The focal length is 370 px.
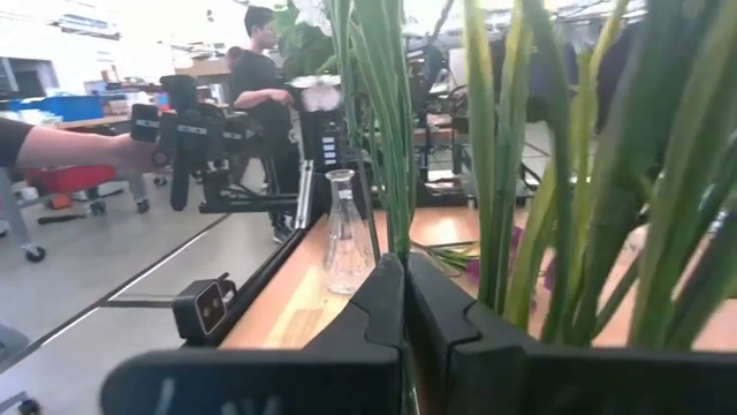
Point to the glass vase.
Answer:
(343, 235)

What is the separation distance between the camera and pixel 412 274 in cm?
8.5

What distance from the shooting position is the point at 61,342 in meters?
1.747

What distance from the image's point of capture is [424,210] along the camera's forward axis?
745 mm

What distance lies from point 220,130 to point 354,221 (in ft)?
1.255

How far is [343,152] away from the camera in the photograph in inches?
29.25

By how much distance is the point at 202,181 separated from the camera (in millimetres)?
797

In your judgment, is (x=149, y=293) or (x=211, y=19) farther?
(x=211, y=19)

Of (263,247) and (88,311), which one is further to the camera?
(263,247)

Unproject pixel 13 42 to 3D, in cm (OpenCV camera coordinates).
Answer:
(-342.4, -155.8, 353.6)

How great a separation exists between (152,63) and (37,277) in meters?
2.696

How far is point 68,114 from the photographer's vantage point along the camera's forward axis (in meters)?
2.920

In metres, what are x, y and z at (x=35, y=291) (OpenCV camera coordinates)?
(-2.056, 0.538, 2.255)

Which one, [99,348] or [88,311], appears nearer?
[99,348]

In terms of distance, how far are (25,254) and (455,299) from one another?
3789 mm

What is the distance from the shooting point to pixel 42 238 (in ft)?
10.439

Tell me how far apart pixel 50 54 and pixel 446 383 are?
16.785ft

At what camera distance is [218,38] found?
4441mm
